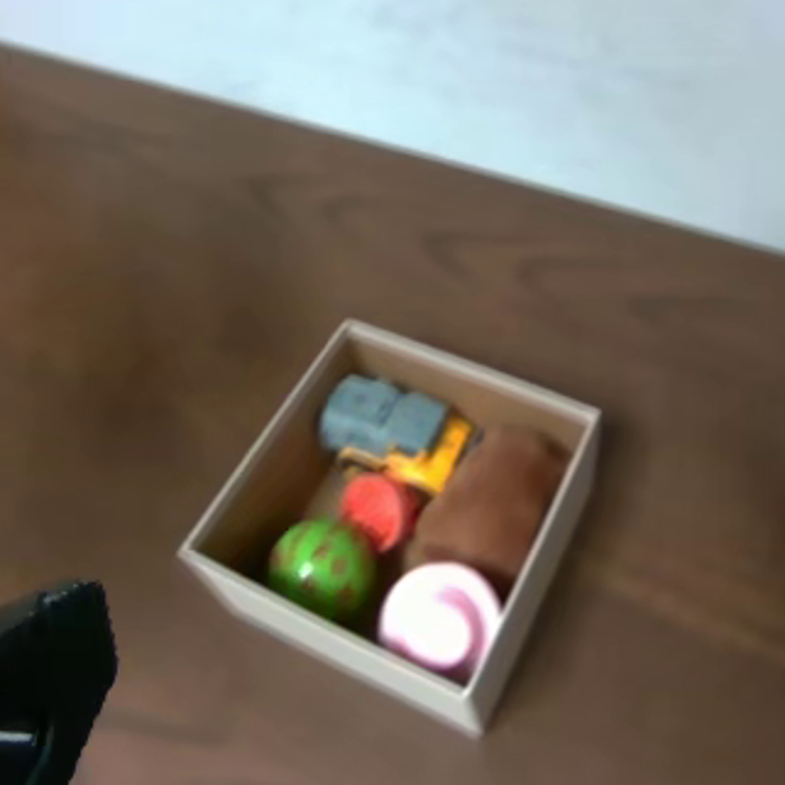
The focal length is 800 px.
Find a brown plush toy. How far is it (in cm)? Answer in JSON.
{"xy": [480, 519], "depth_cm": 47.3}
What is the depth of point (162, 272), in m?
0.729
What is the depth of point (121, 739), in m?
0.495
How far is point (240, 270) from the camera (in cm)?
72.3
